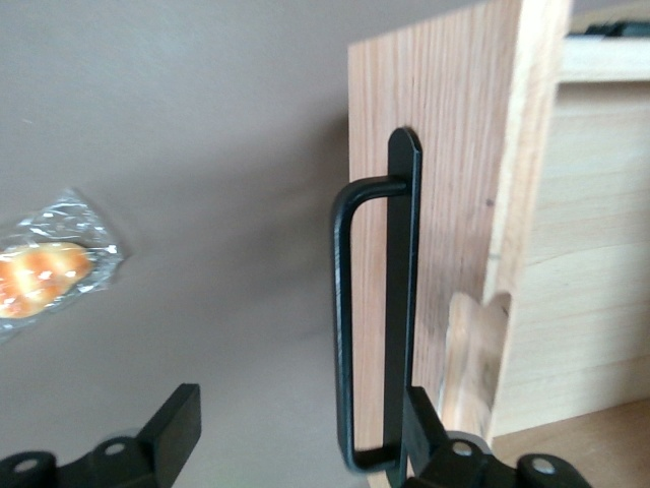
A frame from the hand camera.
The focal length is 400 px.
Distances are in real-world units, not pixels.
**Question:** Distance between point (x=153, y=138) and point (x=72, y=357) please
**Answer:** Straight line: 248 millimetres.

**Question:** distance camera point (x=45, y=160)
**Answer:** 343 millimetres, roughly.

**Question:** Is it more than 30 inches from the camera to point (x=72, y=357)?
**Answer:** no

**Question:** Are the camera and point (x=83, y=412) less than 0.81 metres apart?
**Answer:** yes

